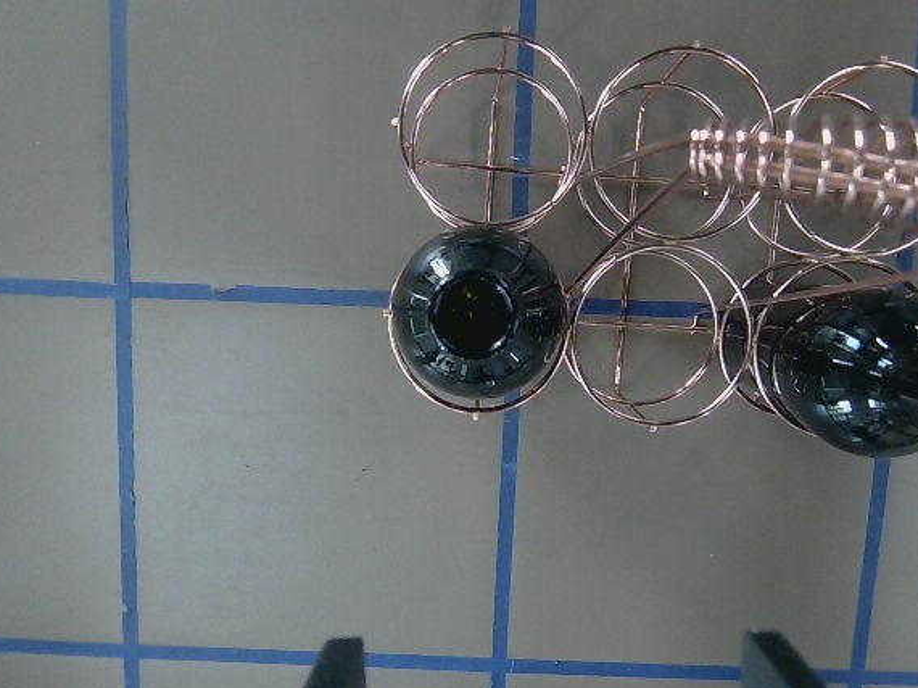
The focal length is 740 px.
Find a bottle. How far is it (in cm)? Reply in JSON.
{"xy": [479, 302], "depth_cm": 20.8}
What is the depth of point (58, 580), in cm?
48.7
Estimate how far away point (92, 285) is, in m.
0.46
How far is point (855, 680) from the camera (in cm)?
49.5
